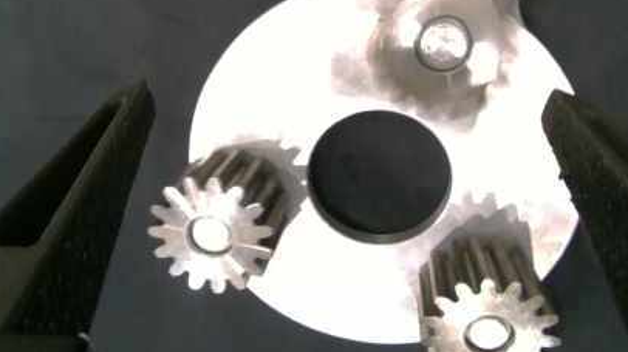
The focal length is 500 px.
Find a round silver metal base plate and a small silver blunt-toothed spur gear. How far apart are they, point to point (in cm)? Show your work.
Round silver metal base plate: pixel (291, 81), depth: about 17.0 cm
Small silver blunt-toothed spur gear: pixel (218, 212), depth: about 15.4 cm
Difference in the image plane: about 4.7 cm
Depth difference = 17.0 - 15.4 = 1.6 cm
Total distance = sqrt(difference in the image plane^2 + depth difference^2) = sqrt(4.7^2 + 1.6^2) = 5.0 cm
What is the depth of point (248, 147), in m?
0.178
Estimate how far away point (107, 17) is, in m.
0.181
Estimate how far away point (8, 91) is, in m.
0.197
